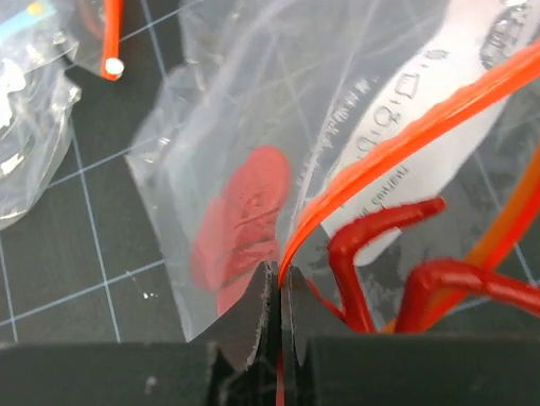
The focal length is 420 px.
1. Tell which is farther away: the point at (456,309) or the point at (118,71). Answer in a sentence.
The point at (118,71) is farther.
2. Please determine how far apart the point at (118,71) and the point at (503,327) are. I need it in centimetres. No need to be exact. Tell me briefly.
roughly 37 cm
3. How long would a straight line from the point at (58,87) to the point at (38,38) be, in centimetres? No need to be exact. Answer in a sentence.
That's roughly 6 cm.
